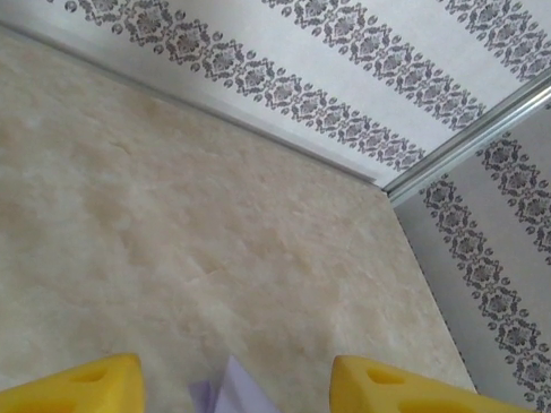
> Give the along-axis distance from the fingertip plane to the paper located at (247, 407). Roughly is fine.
0.22 metres
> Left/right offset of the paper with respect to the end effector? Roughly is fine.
0.01 metres right
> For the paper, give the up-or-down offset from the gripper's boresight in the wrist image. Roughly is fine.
0.27 metres down
